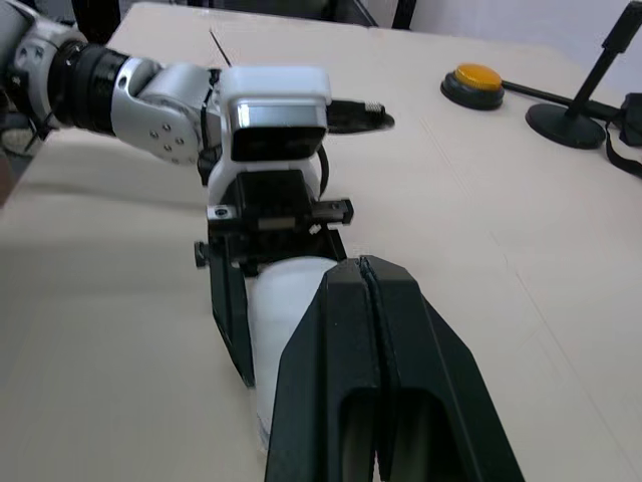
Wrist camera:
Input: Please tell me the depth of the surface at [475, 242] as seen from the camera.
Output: 33.3 cm
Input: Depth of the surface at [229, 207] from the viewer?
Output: 20.2 cm
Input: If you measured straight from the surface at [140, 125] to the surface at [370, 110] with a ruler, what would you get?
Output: 15.2 cm
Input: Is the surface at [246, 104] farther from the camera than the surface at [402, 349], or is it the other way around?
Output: The surface at [246, 104]
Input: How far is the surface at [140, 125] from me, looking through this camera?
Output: 25.8 cm
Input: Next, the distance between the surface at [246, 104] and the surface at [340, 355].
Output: 13.5 cm
